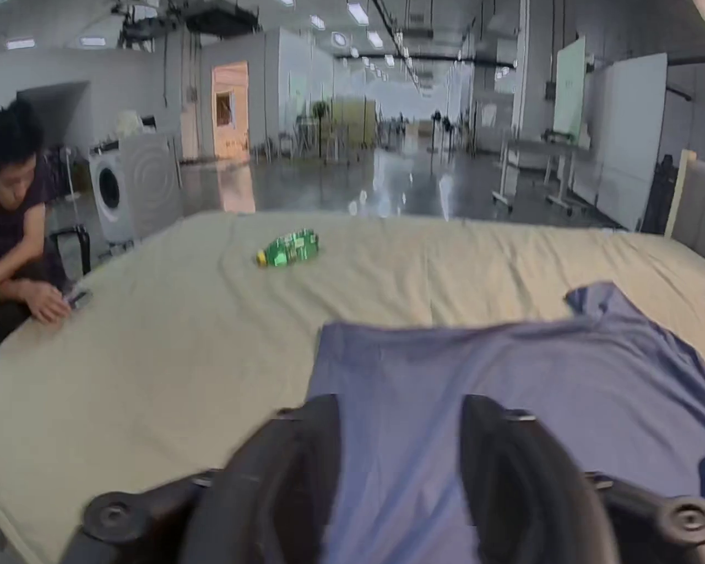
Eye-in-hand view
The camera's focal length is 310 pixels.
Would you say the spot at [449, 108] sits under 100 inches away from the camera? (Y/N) N
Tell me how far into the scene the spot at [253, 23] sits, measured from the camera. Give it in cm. The depth of the spot at [253, 23] is 527.5 centimetres.
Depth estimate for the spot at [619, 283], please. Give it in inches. The spot at [619, 283] is at a depth of 22.5 inches.
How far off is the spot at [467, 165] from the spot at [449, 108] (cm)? The distance from the spot at [449, 108] to the spot at [467, 165] is 208.1 centimetres.
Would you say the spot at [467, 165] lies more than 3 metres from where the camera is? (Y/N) Y
